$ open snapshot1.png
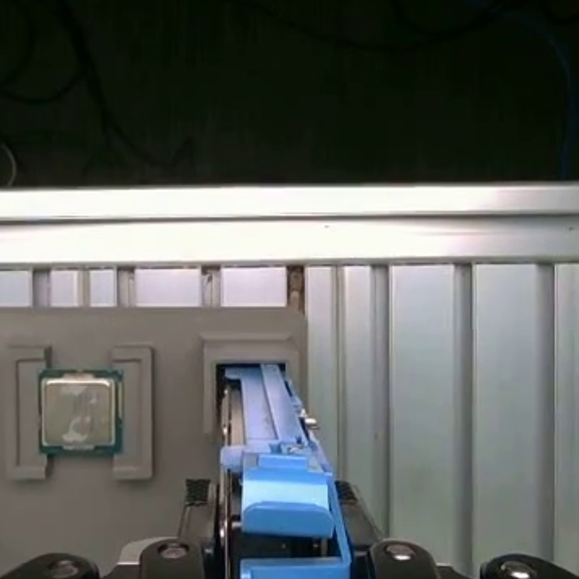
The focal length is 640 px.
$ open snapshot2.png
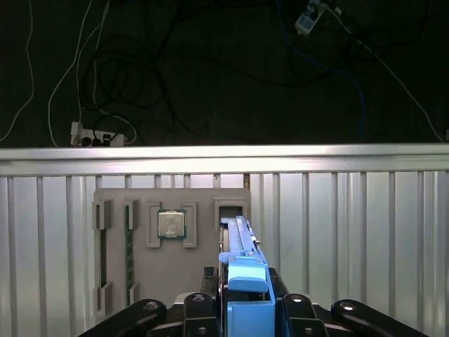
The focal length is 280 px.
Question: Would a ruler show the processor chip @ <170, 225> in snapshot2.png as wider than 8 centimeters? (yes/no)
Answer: no

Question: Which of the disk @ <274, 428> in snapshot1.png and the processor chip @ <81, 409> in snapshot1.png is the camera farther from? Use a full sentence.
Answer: For the disk @ <274, 428> in snapshot1.png versus the processor chip @ <81, 409> in snapshot1.png, the deeper object is the processor chip.

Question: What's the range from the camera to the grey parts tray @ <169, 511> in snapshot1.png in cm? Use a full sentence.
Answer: Along the camera's viewing axis, the grey parts tray @ <169, 511> in snapshot1.png is 29.5 centimeters out.

